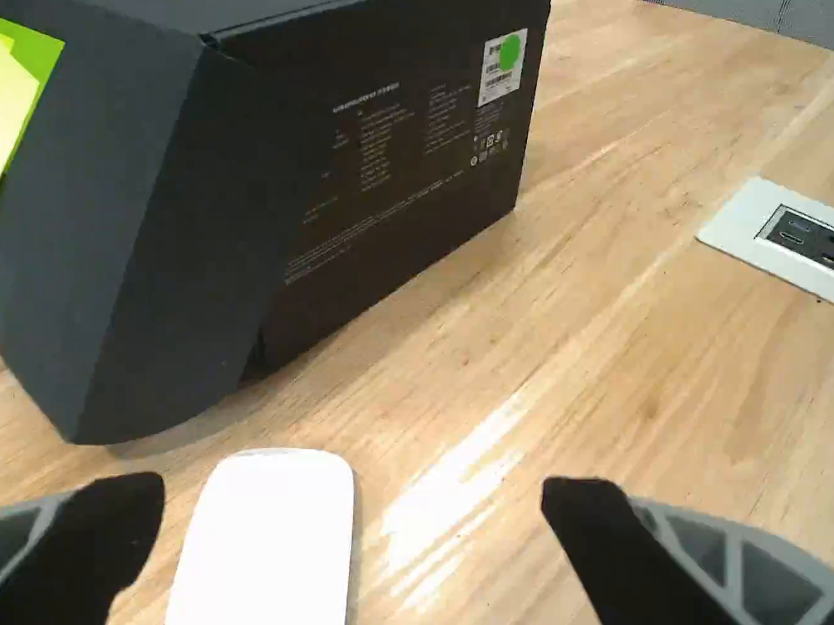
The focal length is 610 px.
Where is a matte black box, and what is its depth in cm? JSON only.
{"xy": [254, 147], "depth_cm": 21.3}
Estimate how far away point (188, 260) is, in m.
0.224
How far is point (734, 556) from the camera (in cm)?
7.6
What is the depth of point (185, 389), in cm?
25.2
